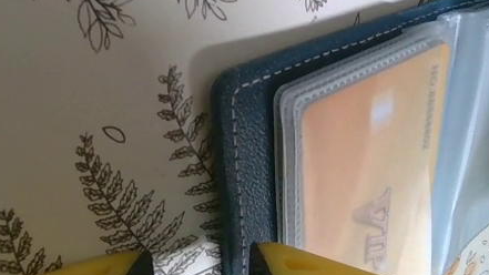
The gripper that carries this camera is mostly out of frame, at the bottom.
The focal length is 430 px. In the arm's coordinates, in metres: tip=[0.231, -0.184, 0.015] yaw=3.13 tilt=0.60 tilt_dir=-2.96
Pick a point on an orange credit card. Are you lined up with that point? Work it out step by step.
Orange credit card: pixel (370, 133)
Spot straight below the gripper: (185, 250)
Offset right in the image ~ 0.047 m
Offset up in the image ~ 0.021 m
Image right, in the arm's axes = (cos(yaw), sin(yaw)) = (cos(3.13), sin(3.13)) = (-1.000, 0.012)
Image up, in the arm's axes = (-sin(yaw), cos(yaw)) = (-0.012, -1.000)
Move = offset right * image right + offset up * image up = 0.047 * (-1.000, 0.012) + 0.021 * (-0.012, -1.000) = (-0.047, -0.020) m
Goal = tip + move = (0.231, -0.184) + (-0.047, -0.020) = (0.184, -0.204) m
Distance to move = sqrt((-0.047)**2 + (-0.020)**2) = 0.051 m
Lined up (within 0.02 m)? 0.051 >= 0.02, so no
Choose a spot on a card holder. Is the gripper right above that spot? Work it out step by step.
Card holder: pixel (245, 91)
Spot straight below the gripper: (185, 250)
Offset right in the image ~ 0.013 m
Offset up in the image ~ 0.036 m
Image right, in the arm's axes = (cos(yaw), sin(yaw)) = (cos(3.13), sin(3.13)) = (-1.000, 0.012)
Image up, in the arm's axes = (-sin(yaw), cos(yaw)) = (-0.012, -1.000)
Move = offset right * image right + offset up * image up = 0.013 * (-1.000, 0.012) + 0.036 * (-0.012, -1.000) = (-0.013, -0.036) m
Goal = tip + move = (0.231, -0.184) + (-0.013, -0.036) = (0.218, -0.220) m
Distance to move = sqrt((-0.013)**2 + (-0.036)**2) = 0.038 m
Lined up (within 0.02 m)? 0.038 >= 0.02, so no
